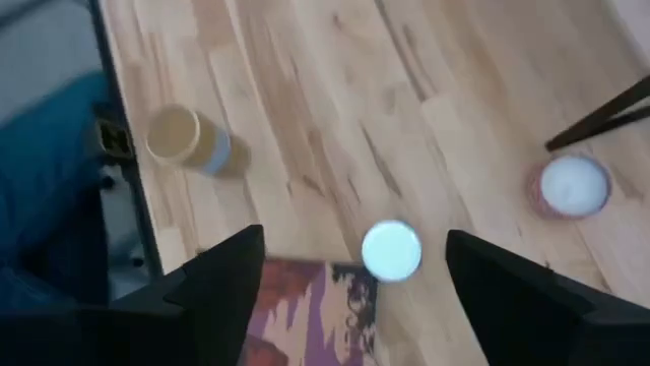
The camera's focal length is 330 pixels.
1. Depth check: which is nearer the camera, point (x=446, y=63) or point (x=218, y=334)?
Closer: point (x=218, y=334)
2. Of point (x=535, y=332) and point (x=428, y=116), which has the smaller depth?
Going with point (x=535, y=332).
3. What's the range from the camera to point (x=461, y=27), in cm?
It's about 37.3 cm away.
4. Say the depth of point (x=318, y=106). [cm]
Estimated at 39.7 cm.
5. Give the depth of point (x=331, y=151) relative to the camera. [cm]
About 38.6 cm from the camera.
